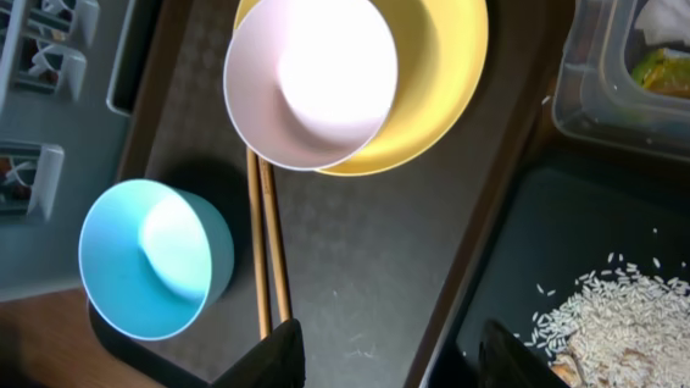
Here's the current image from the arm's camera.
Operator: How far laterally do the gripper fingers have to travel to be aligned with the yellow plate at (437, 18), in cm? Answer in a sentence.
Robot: The horizontal offset in the image from the tool tip to the yellow plate at (437, 18) is 3.3 centimetres right.
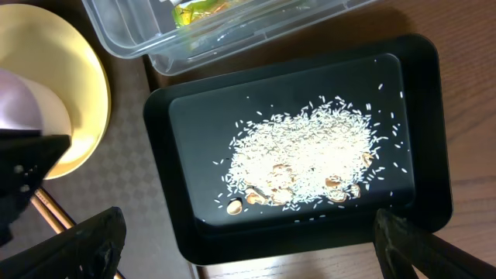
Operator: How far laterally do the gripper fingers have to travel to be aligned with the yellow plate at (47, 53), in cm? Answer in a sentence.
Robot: The horizontal offset in the image from the tool tip to the yellow plate at (47, 53) is 22.0 centimetres left.
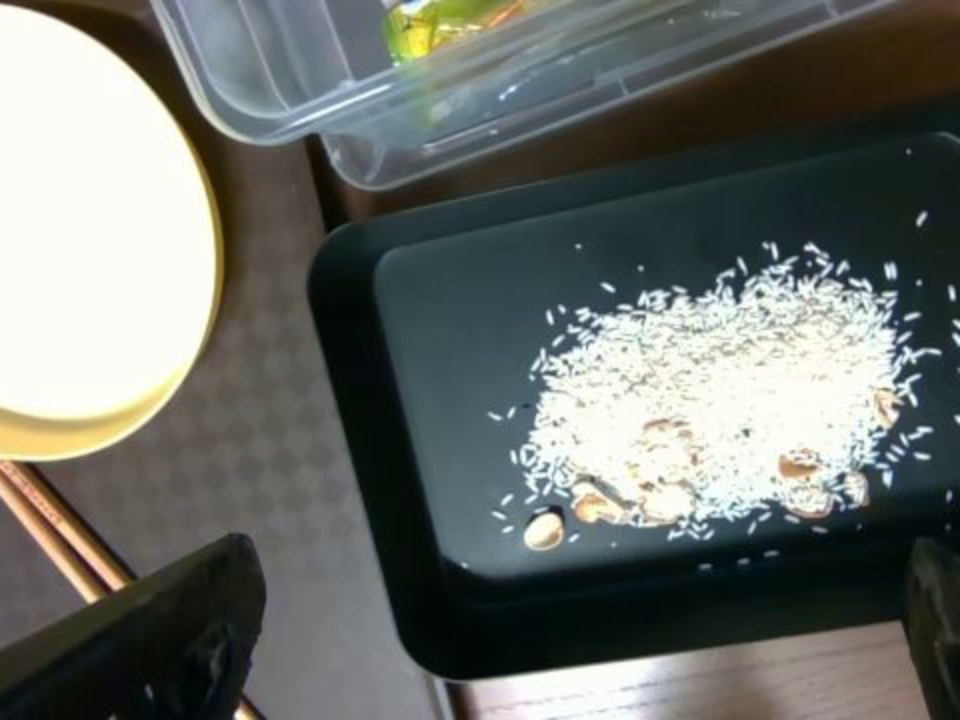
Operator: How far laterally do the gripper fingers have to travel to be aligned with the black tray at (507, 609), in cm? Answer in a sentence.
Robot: The horizontal offset in the image from the tool tip to the black tray at (507, 609) is 3.1 centimetres left.
